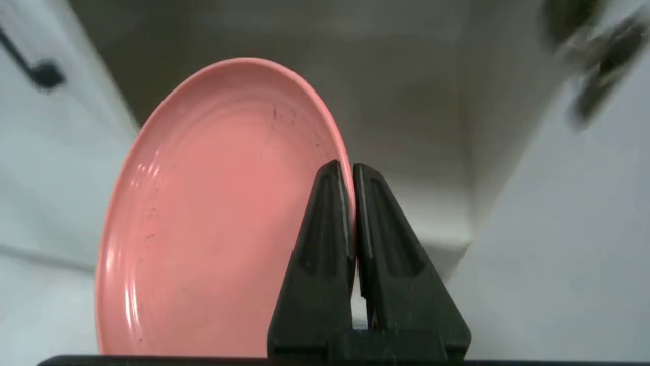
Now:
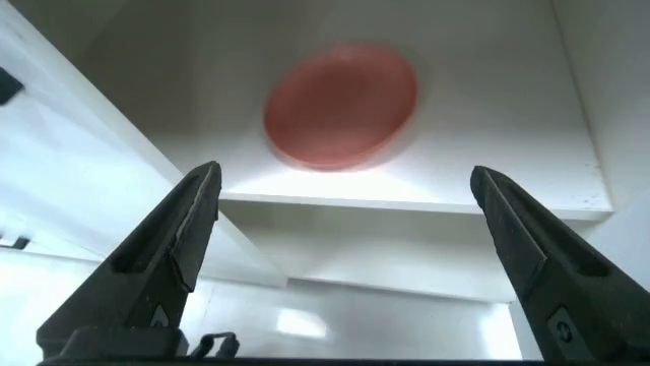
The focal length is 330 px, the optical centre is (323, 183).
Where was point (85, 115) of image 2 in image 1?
[104, 110]
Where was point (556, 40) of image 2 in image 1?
[460, 124]
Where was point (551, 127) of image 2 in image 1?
[445, 183]
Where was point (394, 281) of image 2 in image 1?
hidden
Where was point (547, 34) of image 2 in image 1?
[456, 119]
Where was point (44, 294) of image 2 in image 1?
out of view
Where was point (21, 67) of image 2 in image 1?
[72, 69]
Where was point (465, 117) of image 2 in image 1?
[388, 167]
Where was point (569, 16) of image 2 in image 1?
[468, 110]
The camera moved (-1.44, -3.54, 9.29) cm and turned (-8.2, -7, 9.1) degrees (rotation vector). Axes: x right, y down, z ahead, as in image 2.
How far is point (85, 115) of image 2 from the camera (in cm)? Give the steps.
Match in image 1: (104, 110)
Lens distortion: small
Corrected for the turn = (104, 110) rotated by (8.2, 7, -9.1) degrees = (140, 98)
Shift in x = 140 - 85 = 55 px
Pixels from centre = 140 - 323 = -183 px
Depth = (focal length * move right - pixels from centre * move ahead) / shift = (330 * (-1.44) - (-183) * 9.29) / 55 = (-475.2 - (-1700.07)) / 55 = 1224.87 / 55 = 22.3 cm
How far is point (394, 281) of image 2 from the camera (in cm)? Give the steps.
Match in image 1: hidden, so can't triangulate
Depth ≈ 53.3 cm
